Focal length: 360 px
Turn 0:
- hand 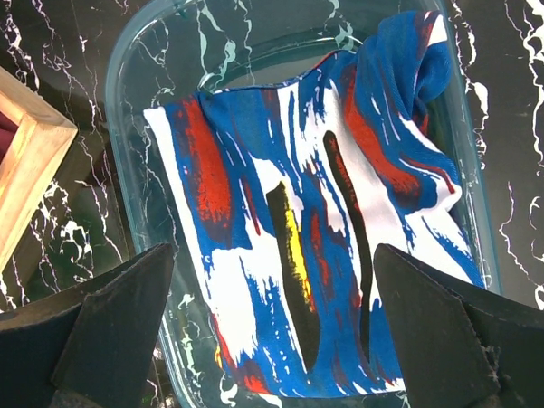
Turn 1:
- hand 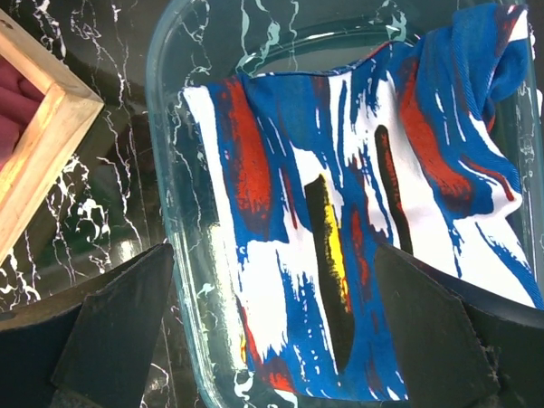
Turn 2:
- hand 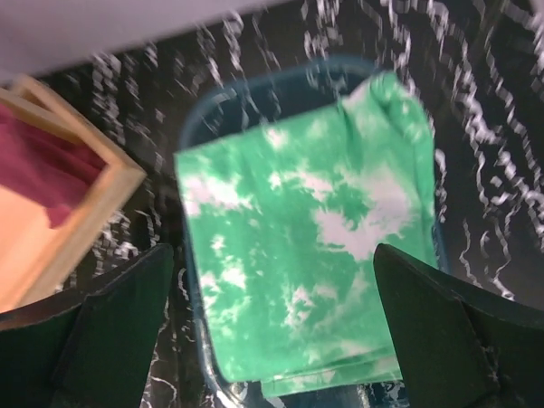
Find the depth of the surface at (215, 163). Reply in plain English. It's roughly 36.7 centimeters from the lens.
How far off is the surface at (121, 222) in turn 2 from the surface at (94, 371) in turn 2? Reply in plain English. They're about 45.0 centimeters apart.
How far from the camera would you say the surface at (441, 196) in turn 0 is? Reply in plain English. Its depth is about 23.3 centimeters.
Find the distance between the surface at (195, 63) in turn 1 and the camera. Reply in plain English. Roughly 33.5 centimeters from the viewpoint.
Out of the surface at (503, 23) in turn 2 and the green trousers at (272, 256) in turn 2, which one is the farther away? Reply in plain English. The surface at (503, 23) in turn 2, by depth.
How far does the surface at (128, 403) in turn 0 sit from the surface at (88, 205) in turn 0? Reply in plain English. They're about 32.3 centimeters apart.
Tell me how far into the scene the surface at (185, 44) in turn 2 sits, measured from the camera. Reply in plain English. 53.2 centimeters from the camera.
